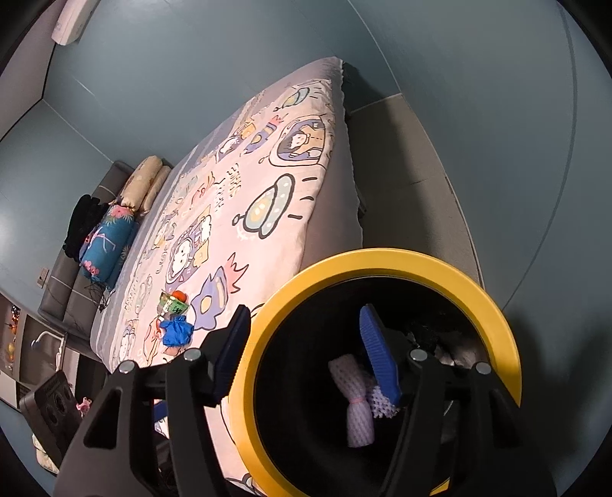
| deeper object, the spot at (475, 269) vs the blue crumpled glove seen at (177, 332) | The spot at (475, 269) |
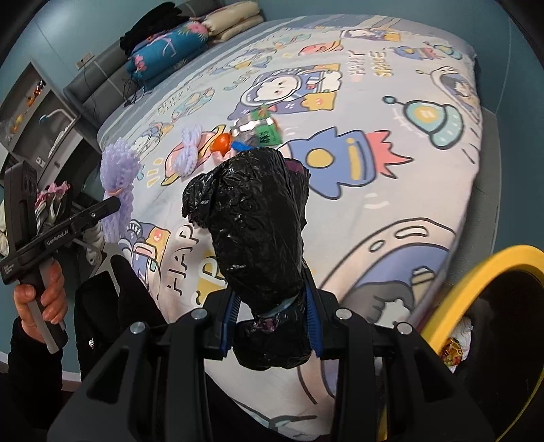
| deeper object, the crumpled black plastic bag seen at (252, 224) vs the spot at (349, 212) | The spot at (349, 212) |
